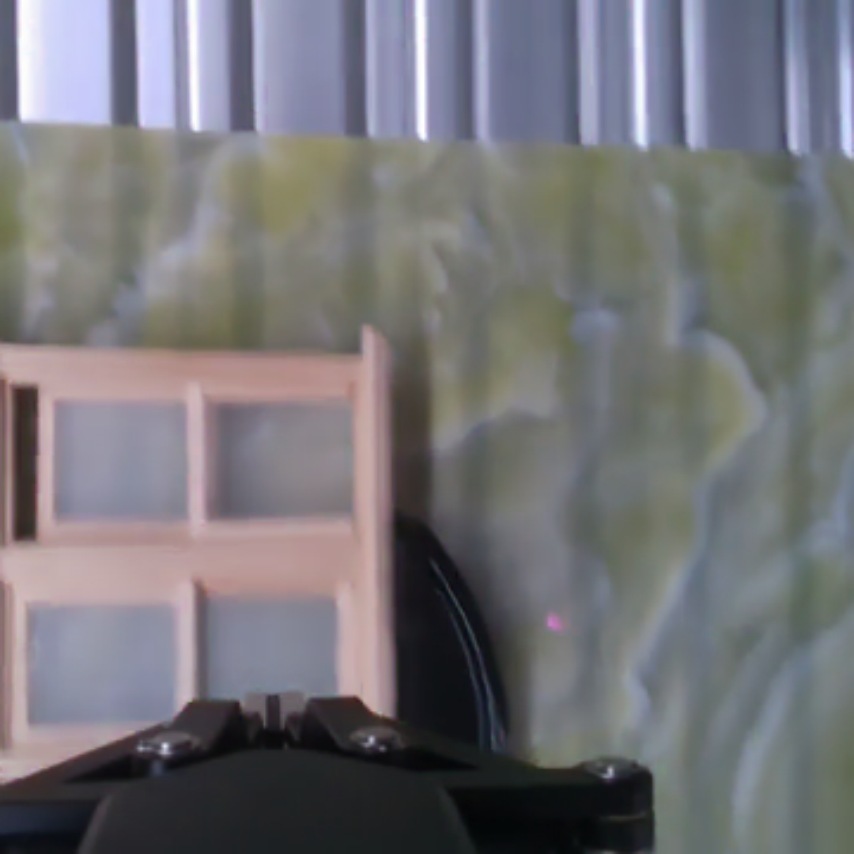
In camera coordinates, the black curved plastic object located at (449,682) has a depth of 354 millimeters.
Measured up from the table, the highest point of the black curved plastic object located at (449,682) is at 23 millimeters.
